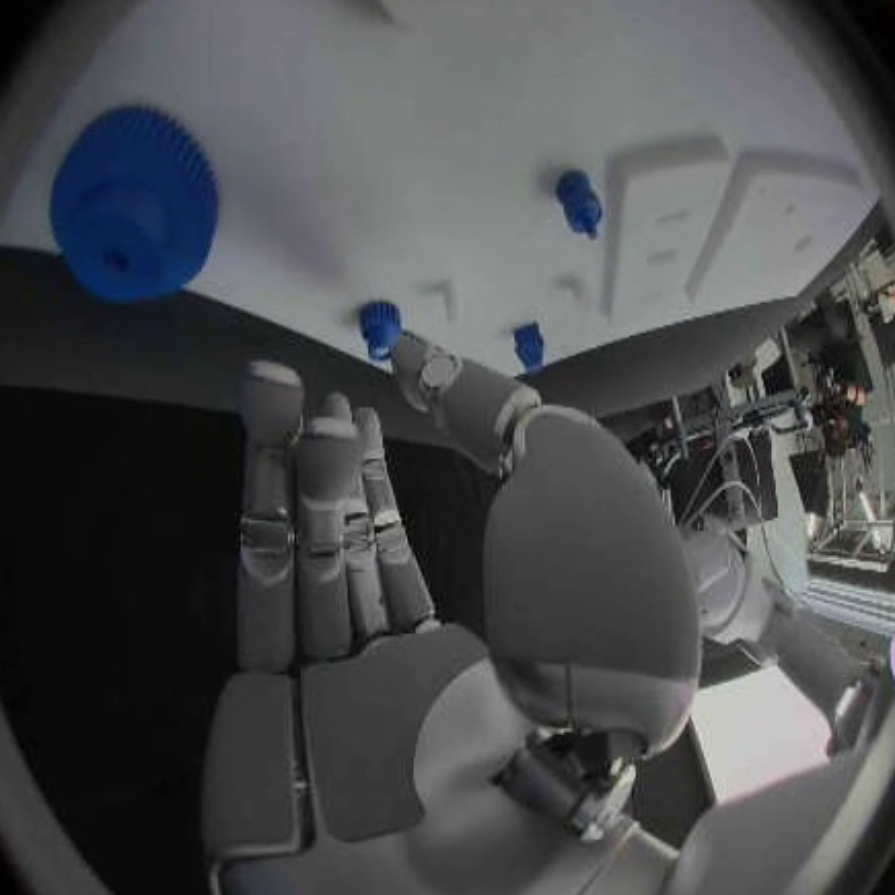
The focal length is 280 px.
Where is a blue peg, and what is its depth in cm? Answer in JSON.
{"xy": [381, 326], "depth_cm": 13.0}
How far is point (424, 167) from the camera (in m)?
0.071
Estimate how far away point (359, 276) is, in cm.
11.3
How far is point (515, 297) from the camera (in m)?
0.147
